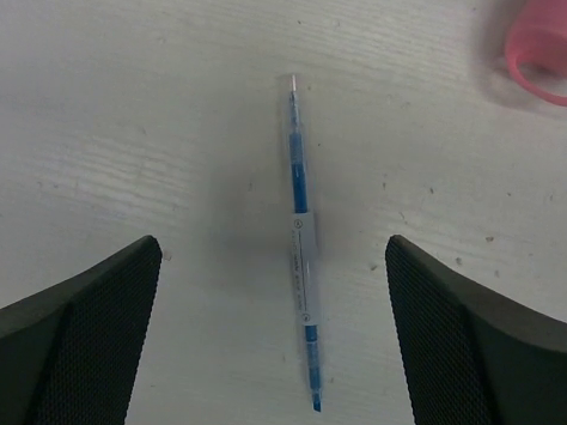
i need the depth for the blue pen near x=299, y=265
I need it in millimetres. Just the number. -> 198
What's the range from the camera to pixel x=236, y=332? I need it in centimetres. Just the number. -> 20.6
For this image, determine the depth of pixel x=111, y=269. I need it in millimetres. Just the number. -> 116
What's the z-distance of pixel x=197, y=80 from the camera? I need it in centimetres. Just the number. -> 18.2
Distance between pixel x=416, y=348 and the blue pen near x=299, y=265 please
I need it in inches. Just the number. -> 3.4
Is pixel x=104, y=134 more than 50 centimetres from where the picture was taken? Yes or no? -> No.
